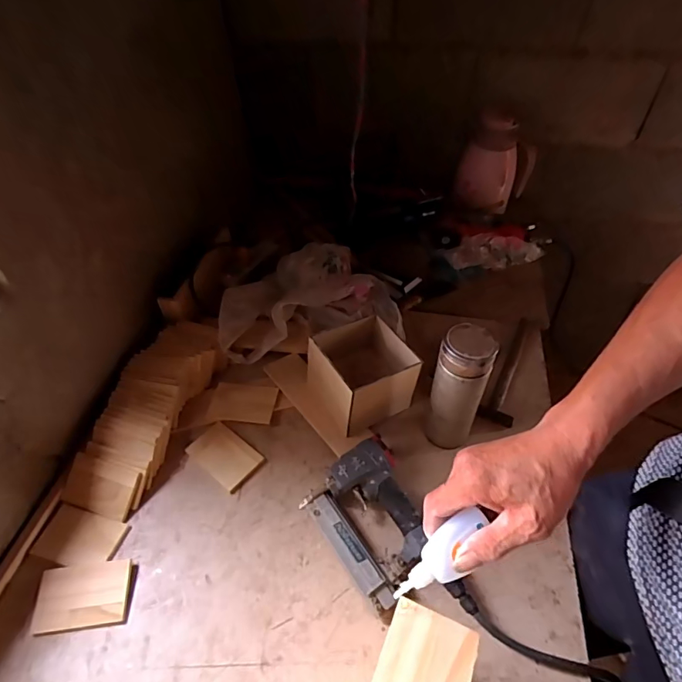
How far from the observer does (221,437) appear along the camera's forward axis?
0.705 meters

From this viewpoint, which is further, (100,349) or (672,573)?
(100,349)

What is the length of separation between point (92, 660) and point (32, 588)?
0.129m

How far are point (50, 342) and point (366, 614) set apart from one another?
1.829 feet

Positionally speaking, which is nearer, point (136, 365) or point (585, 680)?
point (585, 680)

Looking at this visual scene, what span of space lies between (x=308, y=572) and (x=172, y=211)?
810 millimetres

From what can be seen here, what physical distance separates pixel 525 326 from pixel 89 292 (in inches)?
30.09

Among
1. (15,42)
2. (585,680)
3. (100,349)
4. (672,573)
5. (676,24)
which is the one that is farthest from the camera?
(676,24)

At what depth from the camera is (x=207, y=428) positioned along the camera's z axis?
2.369 ft

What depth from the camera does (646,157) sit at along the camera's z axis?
1.038 meters

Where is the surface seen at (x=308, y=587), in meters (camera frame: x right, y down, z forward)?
(-0.040, 0.312, 0.564)

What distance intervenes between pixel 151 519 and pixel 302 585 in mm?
235

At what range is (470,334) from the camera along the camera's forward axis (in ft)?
1.859

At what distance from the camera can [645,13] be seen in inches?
33.04

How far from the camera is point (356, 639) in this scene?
0.527m

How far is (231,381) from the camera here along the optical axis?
2.605 feet

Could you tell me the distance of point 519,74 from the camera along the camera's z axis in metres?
0.880

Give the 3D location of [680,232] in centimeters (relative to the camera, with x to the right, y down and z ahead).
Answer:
(87.4, -27.9, 114.9)

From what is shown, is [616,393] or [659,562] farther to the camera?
[659,562]

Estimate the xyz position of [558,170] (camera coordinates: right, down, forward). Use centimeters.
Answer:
(50.5, -39.7, 103.7)

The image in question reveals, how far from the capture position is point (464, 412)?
2.028 ft

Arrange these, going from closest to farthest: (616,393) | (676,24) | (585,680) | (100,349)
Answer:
(616,393)
(585,680)
(100,349)
(676,24)

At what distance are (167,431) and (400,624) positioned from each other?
45.0cm
